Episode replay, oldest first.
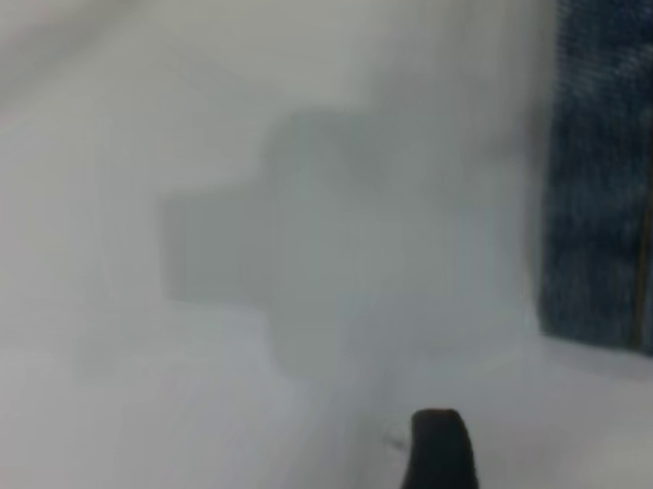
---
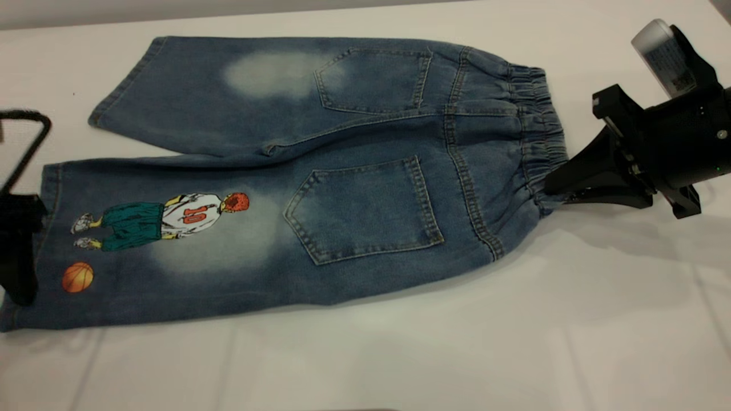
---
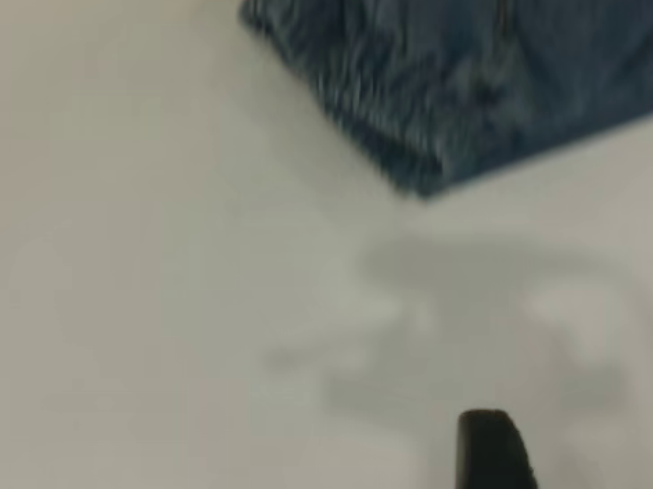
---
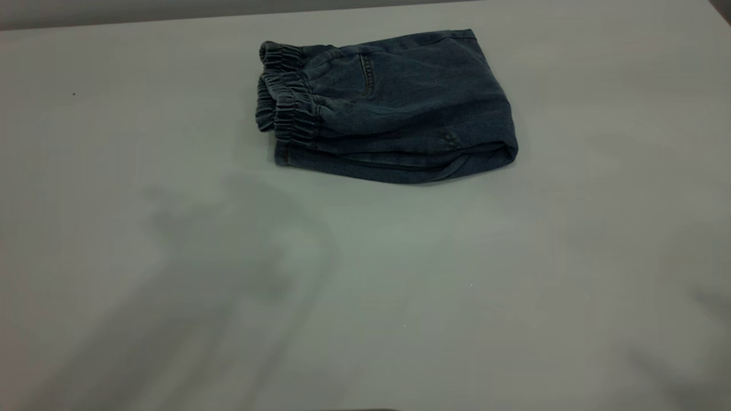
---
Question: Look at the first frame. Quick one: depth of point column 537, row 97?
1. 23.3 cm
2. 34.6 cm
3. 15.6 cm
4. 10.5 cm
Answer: 3. 15.6 cm

